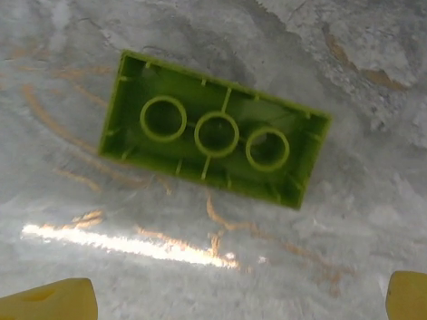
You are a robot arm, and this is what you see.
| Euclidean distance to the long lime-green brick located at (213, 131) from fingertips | 4.8 cm |
